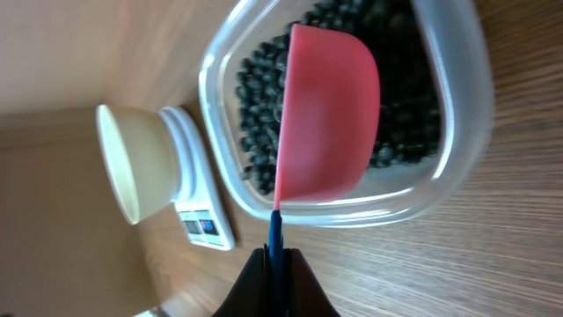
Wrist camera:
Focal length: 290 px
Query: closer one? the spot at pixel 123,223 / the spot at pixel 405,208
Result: It looks like the spot at pixel 405,208 is nearer.
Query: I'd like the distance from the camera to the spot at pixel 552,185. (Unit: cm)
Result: 12.6 cm or so.
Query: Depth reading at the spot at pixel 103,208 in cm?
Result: 102.7 cm, roughly.
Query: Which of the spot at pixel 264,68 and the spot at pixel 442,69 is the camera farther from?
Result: The more distant is the spot at pixel 264,68.
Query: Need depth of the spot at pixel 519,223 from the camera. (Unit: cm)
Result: Somewhere near 13.9 cm.
